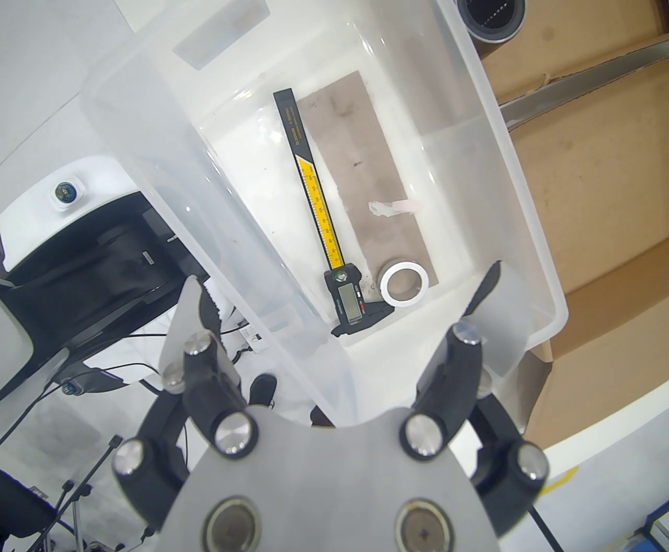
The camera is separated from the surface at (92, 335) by 0.661 m.
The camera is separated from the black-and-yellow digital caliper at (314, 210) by 0.230 m.
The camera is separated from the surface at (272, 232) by 0.244 m.
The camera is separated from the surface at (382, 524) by 0.045 m.
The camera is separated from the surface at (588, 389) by 0.300 m.
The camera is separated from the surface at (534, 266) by 0.173 m.
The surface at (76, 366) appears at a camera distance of 0.654 m.
